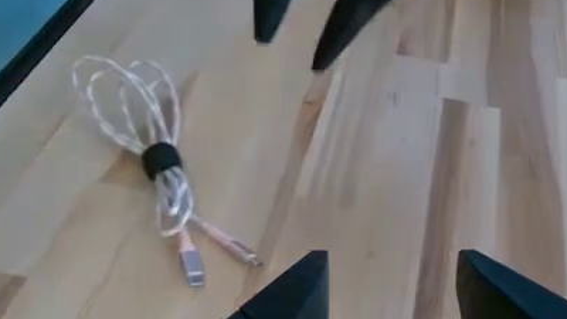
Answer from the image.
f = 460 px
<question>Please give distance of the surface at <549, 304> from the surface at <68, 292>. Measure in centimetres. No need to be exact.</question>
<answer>My estimate is 27 centimetres.</answer>
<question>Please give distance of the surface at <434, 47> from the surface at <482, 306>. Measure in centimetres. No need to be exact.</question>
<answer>My estimate is 34 centimetres.</answer>
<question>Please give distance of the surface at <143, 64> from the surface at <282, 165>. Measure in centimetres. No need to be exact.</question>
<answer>My estimate is 15 centimetres.</answer>
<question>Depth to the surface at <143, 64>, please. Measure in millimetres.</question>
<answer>I'd say 390 millimetres.</answer>
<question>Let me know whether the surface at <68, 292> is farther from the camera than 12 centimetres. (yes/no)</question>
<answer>Yes.</answer>
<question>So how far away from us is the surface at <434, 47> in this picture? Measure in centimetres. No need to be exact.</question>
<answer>Roughly 38 centimetres.</answer>
